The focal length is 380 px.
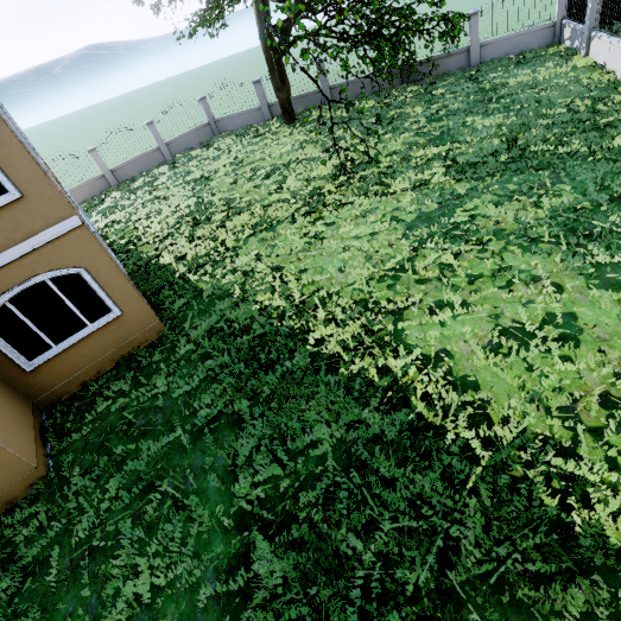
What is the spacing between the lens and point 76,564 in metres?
5.94

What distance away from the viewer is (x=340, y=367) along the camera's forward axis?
7322mm

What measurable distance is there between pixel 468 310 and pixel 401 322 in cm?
132

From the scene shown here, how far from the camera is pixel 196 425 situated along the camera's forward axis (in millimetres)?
7239

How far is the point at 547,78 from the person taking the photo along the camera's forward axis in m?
14.5

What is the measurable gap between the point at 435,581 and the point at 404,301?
484cm

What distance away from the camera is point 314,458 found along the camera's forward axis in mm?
6071

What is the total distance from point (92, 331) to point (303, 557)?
6797 millimetres

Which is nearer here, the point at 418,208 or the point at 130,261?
the point at 418,208

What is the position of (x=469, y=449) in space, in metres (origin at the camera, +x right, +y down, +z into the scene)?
(2.35, 2.04, 5.55)

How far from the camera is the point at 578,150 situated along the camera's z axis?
10.3 meters

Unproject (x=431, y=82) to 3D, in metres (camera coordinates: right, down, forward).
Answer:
(6.32, -11.86, 19.58)

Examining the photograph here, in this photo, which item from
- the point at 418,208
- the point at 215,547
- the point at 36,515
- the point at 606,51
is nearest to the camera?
the point at 215,547

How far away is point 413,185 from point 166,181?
47.1ft

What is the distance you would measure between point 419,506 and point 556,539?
5.24 ft

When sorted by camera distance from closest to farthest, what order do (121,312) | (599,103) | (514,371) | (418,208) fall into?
(514,371) → (121,312) → (418,208) → (599,103)

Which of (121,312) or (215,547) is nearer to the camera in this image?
(215,547)

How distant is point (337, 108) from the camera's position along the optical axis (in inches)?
798

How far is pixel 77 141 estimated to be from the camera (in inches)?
1759

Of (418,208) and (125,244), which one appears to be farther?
(125,244)

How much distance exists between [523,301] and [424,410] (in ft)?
9.88

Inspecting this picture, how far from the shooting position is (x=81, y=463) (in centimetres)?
743

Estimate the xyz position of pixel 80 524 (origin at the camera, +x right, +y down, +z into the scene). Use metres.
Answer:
(-3.74, 3.48, 6.29)
